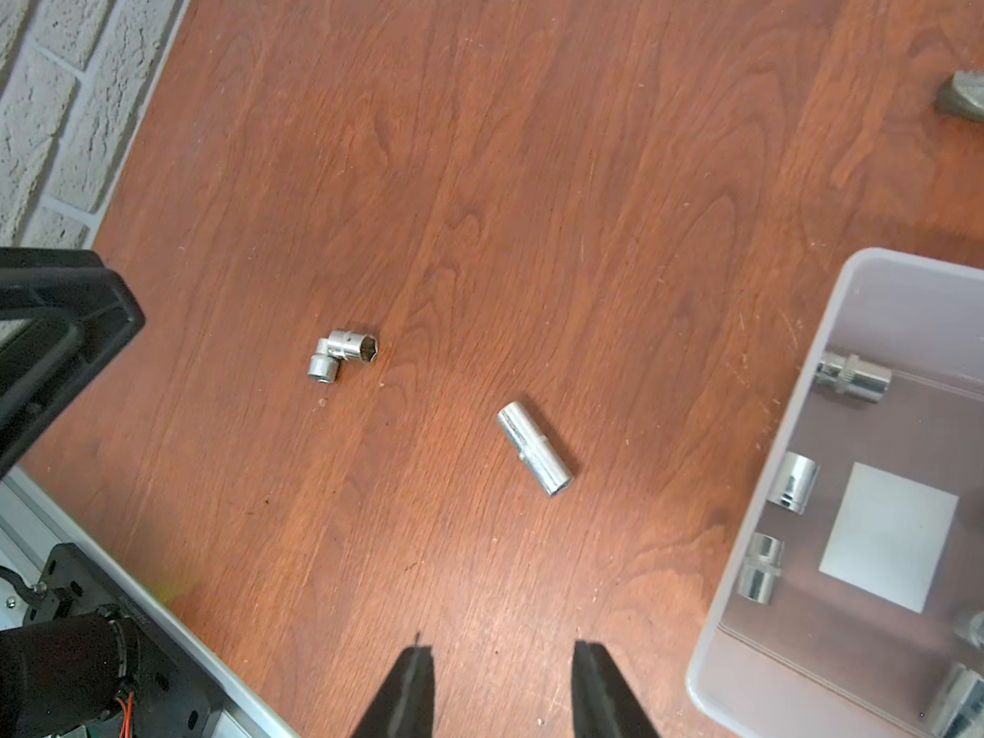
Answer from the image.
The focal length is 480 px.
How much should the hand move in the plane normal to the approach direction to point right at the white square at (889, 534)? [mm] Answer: 154 mm right, then 42 mm down
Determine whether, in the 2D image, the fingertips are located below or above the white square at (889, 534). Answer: Below
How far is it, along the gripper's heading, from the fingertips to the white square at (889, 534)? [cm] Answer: Approximately 8.9 cm
